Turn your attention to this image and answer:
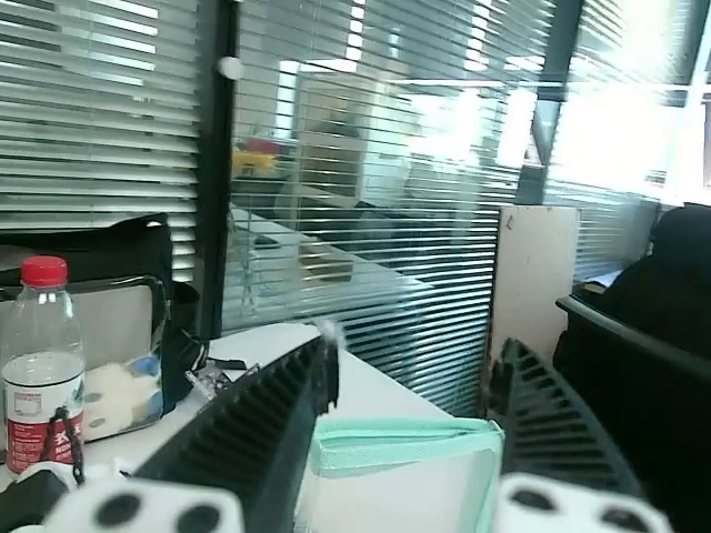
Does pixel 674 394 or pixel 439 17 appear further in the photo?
pixel 439 17

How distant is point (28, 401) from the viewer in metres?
0.418

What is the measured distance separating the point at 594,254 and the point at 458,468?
1300mm

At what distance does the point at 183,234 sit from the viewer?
0.775 m

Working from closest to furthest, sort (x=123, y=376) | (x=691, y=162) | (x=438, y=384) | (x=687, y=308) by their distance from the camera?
(x=123, y=376), (x=687, y=308), (x=438, y=384), (x=691, y=162)

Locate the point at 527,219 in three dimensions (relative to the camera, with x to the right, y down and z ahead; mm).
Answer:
(404, -120, 1261)

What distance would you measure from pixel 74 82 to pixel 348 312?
63.6 centimetres

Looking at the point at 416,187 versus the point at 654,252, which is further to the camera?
the point at 416,187

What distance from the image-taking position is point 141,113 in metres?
0.698

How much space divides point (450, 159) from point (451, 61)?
20.4 centimetres

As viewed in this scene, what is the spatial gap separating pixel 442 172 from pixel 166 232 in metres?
0.698

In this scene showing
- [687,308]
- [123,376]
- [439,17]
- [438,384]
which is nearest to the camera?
[123,376]

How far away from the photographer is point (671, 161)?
1922 millimetres

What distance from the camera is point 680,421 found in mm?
614

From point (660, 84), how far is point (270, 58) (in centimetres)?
148.2

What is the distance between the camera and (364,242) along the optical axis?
104.5 centimetres

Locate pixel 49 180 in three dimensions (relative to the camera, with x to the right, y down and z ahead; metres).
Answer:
(-0.407, -0.111, 0.644)

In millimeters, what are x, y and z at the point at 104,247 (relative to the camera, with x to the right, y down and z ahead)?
(-286, -22, 550)

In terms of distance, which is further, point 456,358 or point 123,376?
point 456,358

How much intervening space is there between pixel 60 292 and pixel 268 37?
527 mm

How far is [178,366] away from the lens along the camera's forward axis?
0.592m

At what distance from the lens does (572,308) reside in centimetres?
69.1

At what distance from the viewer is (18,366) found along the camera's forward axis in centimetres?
41.3
